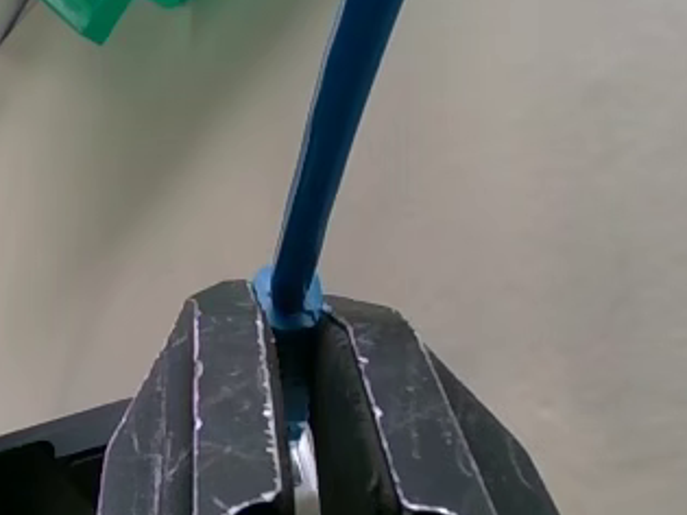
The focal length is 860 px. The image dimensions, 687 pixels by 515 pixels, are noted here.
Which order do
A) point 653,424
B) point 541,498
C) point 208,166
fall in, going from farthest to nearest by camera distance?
point 208,166, point 653,424, point 541,498

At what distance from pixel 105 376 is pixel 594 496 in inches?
5.48

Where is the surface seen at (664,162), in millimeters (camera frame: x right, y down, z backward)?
(45, -14, -132)

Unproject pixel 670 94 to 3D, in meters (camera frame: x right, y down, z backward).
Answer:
(0.047, -0.024, -0.135)

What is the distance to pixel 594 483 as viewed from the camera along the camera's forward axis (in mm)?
122

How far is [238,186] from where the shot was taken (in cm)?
20.6

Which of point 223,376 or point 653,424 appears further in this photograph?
point 653,424

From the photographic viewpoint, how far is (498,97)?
0.518 ft

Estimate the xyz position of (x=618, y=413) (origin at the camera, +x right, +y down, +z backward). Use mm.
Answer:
(37, 21, -123)

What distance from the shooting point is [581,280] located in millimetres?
134

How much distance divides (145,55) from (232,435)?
21.9cm

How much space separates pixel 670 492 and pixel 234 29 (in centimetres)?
16.6

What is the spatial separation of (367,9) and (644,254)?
70 millimetres

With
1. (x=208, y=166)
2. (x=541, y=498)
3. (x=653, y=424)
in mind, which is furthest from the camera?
(x=208, y=166)

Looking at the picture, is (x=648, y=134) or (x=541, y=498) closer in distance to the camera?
(x=541, y=498)

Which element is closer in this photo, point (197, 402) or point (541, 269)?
point (197, 402)

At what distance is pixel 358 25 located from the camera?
0.08 meters

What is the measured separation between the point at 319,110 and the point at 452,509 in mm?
37

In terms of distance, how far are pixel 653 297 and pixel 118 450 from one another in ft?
0.28

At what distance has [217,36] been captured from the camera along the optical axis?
9.43 inches

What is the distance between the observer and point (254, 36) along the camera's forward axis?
226mm

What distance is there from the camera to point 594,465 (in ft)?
0.40

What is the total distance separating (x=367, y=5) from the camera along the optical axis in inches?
2.95
